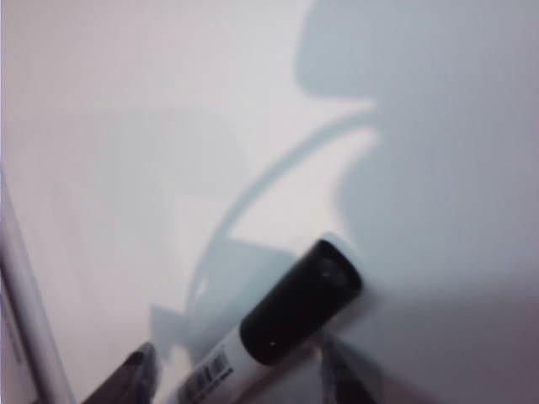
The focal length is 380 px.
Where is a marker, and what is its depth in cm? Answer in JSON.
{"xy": [322, 281], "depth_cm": 9.1}
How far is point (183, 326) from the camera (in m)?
0.13
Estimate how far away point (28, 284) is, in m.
0.16
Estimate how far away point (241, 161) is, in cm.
10.8
